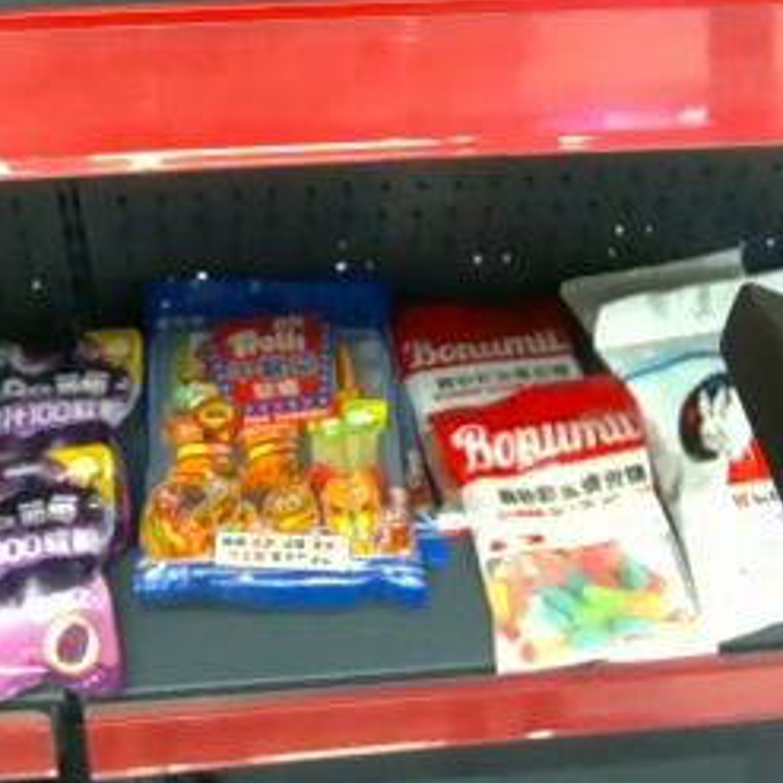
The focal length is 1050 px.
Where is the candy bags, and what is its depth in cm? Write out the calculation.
Position in the image: (261, 439)
Edge pixels: (150, 440), (404, 440)
Size in pixels = 404 - 150 = 254 px
True size ~ 15.1 cm
Distance = focal length * true size / size in pixels = 1050 * 15.1 / 254 = 62.4 cm
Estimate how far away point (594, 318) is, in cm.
65.6
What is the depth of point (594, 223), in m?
0.708
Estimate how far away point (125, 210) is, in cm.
66.9
